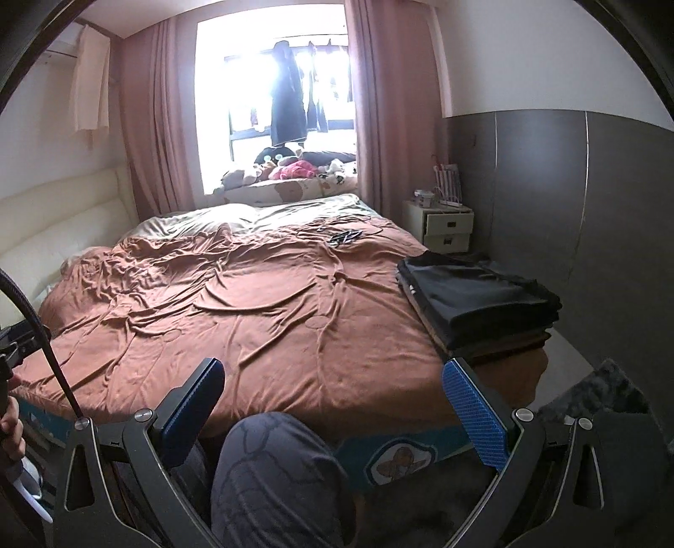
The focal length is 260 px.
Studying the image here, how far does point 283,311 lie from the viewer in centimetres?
57.0

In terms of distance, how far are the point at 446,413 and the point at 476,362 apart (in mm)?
105

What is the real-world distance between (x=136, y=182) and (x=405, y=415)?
77.25 inches

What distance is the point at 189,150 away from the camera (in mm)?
1443

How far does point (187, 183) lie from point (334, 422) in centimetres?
179.9

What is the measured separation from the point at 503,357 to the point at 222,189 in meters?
1.812

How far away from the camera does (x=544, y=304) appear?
38.4 cm

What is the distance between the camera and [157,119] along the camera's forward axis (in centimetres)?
118.5

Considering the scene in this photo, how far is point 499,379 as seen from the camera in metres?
0.399

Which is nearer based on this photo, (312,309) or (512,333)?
(512,333)

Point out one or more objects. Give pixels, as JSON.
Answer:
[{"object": "white nightstand", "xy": [442, 227]}]

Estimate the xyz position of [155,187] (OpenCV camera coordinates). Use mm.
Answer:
(-1208, -646, 1420)

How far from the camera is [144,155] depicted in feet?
4.229

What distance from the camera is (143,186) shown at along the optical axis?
136.5 cm

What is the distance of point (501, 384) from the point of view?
399mm

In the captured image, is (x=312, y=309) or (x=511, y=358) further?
(x=312, y=309)

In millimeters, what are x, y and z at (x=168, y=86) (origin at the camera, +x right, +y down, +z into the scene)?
(-1055, -1253, 1092)
